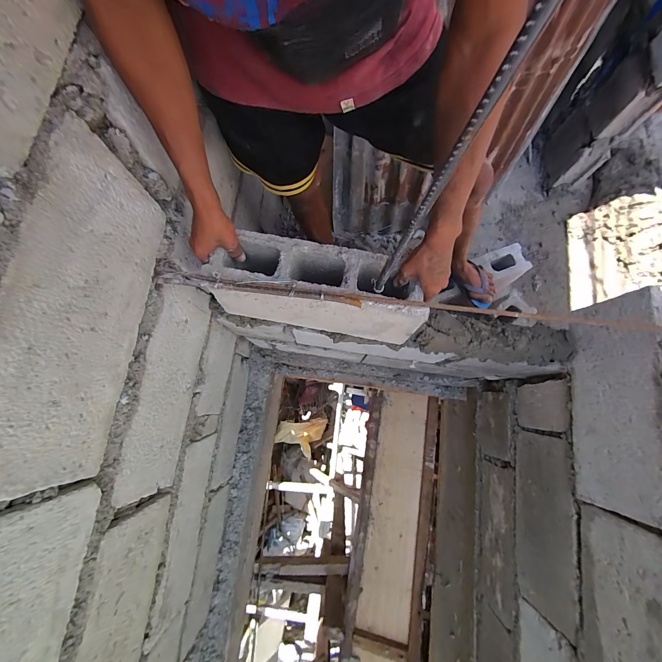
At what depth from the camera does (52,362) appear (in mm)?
336

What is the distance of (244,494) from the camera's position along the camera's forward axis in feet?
3.52

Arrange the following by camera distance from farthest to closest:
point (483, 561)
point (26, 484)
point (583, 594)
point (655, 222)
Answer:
point (655, 222), point (483, 561), point (583, 594), point (26, 484)

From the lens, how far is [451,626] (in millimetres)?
1166

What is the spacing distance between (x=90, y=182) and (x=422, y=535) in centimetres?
157.7

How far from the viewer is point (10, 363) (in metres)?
0.29

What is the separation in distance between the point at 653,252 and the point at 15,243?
1826 mm

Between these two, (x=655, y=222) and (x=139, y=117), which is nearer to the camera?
(x=139, y=117)

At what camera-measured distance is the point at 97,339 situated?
1.293 feet

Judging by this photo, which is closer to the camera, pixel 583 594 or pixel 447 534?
pixel 583 594

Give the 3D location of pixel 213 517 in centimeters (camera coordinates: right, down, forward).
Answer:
(-34.3, 54.7, 92.4)

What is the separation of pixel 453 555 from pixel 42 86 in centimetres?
160.2

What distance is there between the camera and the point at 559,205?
52.54 inches

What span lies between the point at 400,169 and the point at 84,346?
37.91 inches

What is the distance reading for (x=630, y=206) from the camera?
1265 mm

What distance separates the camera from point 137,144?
0.43m

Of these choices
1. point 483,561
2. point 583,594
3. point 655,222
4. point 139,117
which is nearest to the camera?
point 139,117

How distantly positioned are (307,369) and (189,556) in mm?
661

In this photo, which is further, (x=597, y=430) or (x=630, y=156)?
(x=630, y=156)

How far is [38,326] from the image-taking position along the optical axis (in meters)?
0.32

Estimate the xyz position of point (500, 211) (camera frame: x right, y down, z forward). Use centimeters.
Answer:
(70.7, -49.5, 131.4)

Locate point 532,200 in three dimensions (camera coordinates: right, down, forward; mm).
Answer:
(858, -555, 1347)

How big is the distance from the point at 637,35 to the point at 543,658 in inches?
67.50
